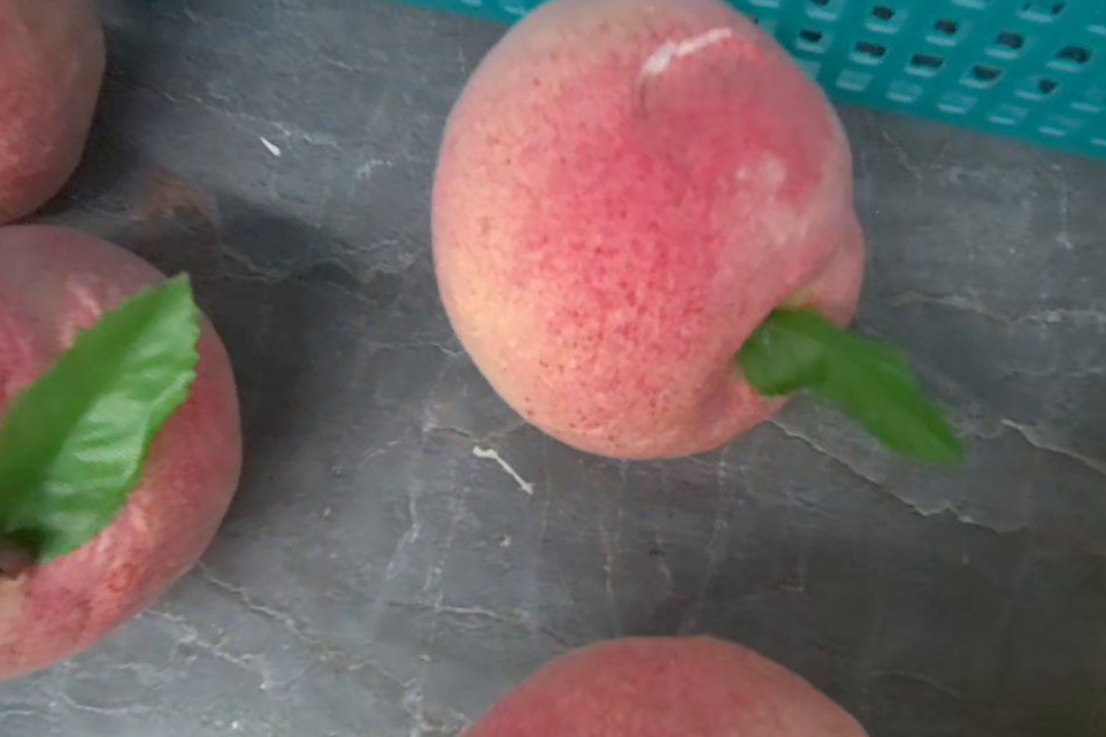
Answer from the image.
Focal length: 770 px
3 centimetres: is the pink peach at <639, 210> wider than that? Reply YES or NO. YES
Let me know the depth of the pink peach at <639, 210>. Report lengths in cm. 10 centimetres
